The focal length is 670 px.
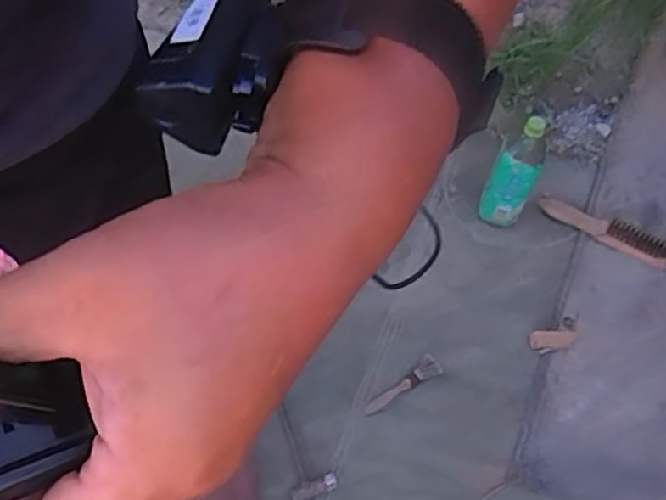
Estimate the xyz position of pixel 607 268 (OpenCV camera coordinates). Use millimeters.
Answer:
(488, 40, 1216)

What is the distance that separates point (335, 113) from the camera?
0.675ft

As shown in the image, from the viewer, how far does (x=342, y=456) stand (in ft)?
3.33

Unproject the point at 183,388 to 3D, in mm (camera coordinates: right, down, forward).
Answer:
(-39, 36, 171)

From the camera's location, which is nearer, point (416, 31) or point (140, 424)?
point (140, 424)

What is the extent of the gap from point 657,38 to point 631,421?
3.025 ft

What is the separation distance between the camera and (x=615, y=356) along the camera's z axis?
3.676 ft

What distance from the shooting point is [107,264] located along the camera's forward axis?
174 mm

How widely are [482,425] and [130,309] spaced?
95.7cm

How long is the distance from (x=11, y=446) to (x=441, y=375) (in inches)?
37.38

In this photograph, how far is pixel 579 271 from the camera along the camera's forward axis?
4.020ft

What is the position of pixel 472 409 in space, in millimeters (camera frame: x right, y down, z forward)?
(223, 259, 1057)

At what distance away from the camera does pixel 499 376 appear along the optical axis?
1091 millimetres

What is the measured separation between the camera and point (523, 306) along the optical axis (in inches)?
46.01

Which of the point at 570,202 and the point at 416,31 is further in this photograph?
the point at 570,202

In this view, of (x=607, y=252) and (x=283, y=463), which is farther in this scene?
(x=607, y=252)

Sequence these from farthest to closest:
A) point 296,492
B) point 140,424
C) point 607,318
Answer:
point 607,318, point 296,492, point 140,424

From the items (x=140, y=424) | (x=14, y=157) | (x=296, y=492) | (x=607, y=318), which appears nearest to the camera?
(x=140, y=424)

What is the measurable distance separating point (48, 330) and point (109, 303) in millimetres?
19

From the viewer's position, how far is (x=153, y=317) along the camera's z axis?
0.560ft

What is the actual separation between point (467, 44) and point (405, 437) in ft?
2.91

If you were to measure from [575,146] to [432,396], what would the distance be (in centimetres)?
64.3

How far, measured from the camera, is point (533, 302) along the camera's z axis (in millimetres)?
1178
